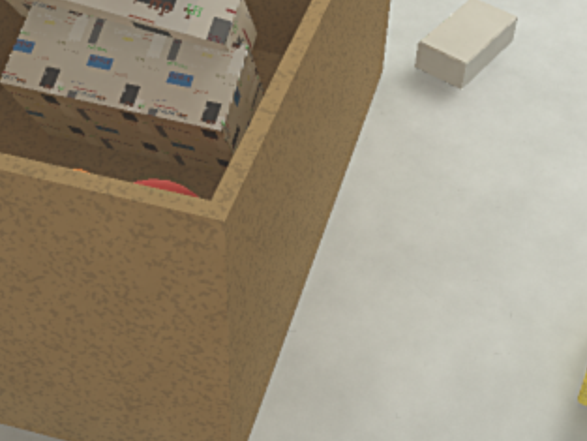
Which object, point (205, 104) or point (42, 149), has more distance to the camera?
point (42, 149)
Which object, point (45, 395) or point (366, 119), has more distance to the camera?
point (366, 119)
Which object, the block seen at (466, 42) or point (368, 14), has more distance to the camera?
the block seen at (466, 42)
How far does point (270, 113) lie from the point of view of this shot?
46.3 centimetres
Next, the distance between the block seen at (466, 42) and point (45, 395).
46.1 centimetres
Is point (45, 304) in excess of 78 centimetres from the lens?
nope
